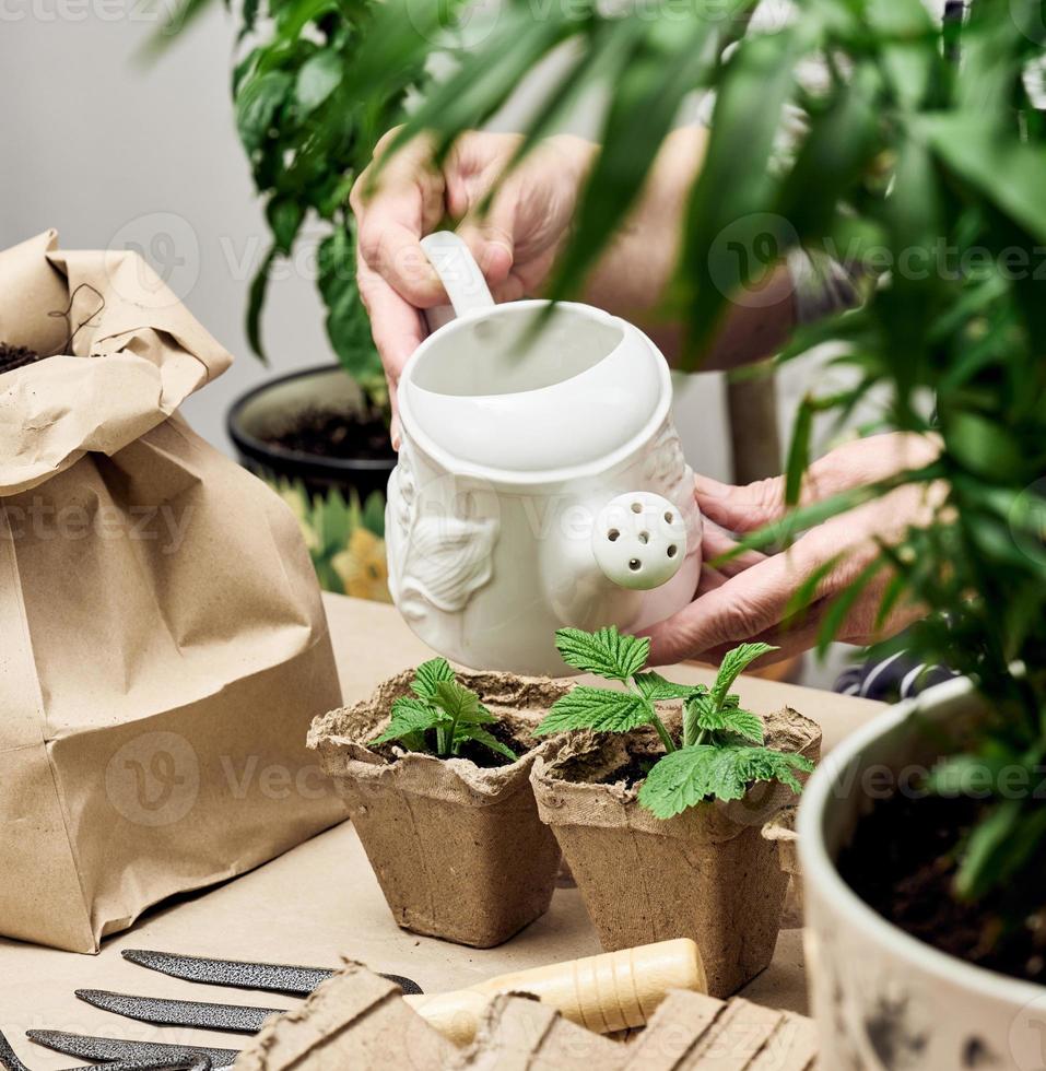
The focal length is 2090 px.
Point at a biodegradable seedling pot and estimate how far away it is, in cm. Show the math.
Location: (673, 852)
Edges: (536, 763), (778, 922)
Size in the image = √((778 − 536)² + (922 − 763)²) = 290 px
True size ≈ 8.4 cm
Depth = focal length × true size / size in the image = 2090 × 8.4 / 290 = 60.5 cm
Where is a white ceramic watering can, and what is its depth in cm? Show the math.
Location: (533, 478)
Edges: (455, 235), (553, 674)
Size in the image = √((553 − 455)² + (674 − 235)²) = 450 px
True size ≈ 13.5 cm
Depth = focal length × true size / size in the image = 2090 × 13.5 / 450 = 62.7 cm
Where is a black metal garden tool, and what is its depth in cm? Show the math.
Location: (245, 973)
Edges: (120, 953), (420, 990)
Size in the image = √((420 − 120)² + (990 − 953)²) = 302 px
True size ≈ 9.2 cm
Depth = focal length × true size / size in the image = 2090 × 9.2 / 302 = 63.7 cm
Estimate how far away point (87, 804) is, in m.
0.67
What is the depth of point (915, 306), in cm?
37.2
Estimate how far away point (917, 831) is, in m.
0.47
